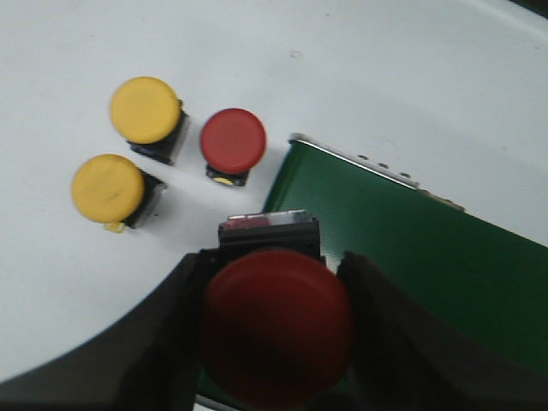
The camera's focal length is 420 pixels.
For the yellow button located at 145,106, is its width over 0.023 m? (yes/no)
yes
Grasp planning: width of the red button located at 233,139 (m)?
about 0.037 m
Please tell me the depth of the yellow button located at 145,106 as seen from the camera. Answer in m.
about 0.236 m
